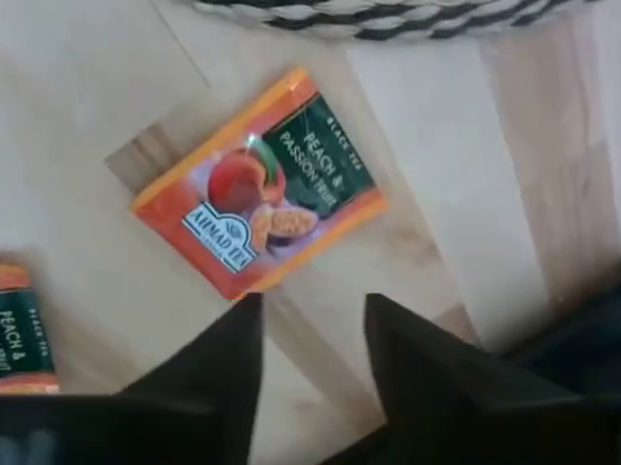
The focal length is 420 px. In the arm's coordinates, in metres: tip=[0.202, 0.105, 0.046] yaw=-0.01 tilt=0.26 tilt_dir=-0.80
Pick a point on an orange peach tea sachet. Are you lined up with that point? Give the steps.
Orange peach tea sachet: at (261, 185)
Going straight down, the gripper lands at: (273, 203)
Error right in the picture ≈ -0.005 m
Error up in the picture ≈ 0.008 m
Picture right, in the arm's axes = (cos(yaw), sin(yaw)) = (cos(-0.01), sin(-0.01)) = (1.000, -0.010)
Picture up, in the arm's axes = (-sin(yaw), cos(yaw)) = (0.010, 1.000)
Move = error right × picture right + error up × picture up = -0.005 × (1.000, -0.010) + 0.008 × (0.010, 1.000) = (-0.005, 0.008) m
Goal = tip + move = (0.202, 0.105) + (-0.005, 0.008) = (0.197, 0.113) m
Distance to move = √((-0.005)² + 0.008²) = 0.009 m
Lined up (within 0.02 m)? 0.009 < 0.02, so yes
